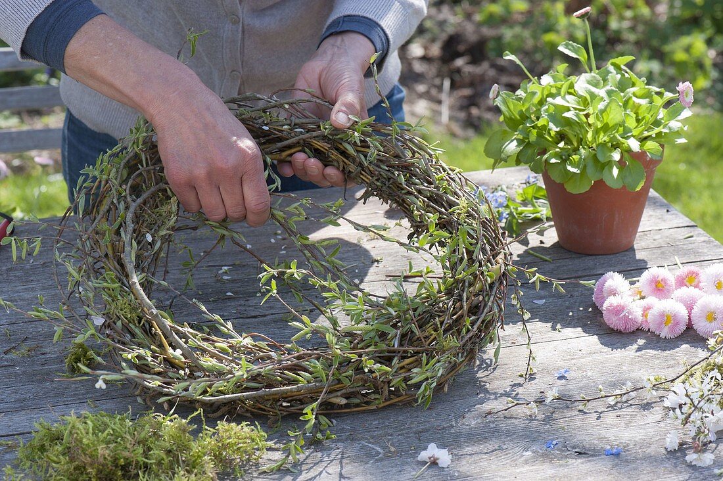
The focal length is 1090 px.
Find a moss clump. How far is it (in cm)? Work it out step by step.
Pixel: (136, 449)
Edge pixels: (19, 451), (266, 445)
Size in pixels = √((266 − 19)² + (451 − 445)²) = 247 px
Physical size ≈ 20.4 cm
Distance from the camera = focal length × physical size / size in pixels = 1090 × 20.4 / 247 = 90.0 cm
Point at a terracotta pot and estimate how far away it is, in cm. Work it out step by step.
Pixel: (600, 213)
Edge pixels: (557, 230), (649, 191)
Size in pixels = √((649 − 557)² + (230 − 191)²) = 100 px
Physical size ≈ 11.0 cm
Distance from the camera = focal length × physical size / size in pixels = 1090 × 11.0 / 100 = 119.9 cm
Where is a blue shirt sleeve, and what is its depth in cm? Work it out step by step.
Pixel: (363, 30)
Edge pixels: (334, 20), (388, 47)
Size in pixels = √((388 − 334)² + (47 − 20)²) = 60 px
Physical size ≈ 7.1 cm
Distance from the camera = focal length × physical size / size in pixels = 1090 × 7.1 / 60 = 129.0 cm
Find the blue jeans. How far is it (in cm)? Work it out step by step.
Pixel: (95, 144)
Edge pixels: (60, 153), (402, 119)
Size in pixels = √((402 − 60)² + (153 − 119)²) = 344 px
Physical size ≈ 44.8 cm
Distance from the camera = focal length × physical size / size in pixels = 1090 × 44.8 / 344 = 142.0 cm
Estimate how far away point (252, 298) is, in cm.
114.7
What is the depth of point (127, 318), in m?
0.970
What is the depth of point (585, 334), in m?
1.076
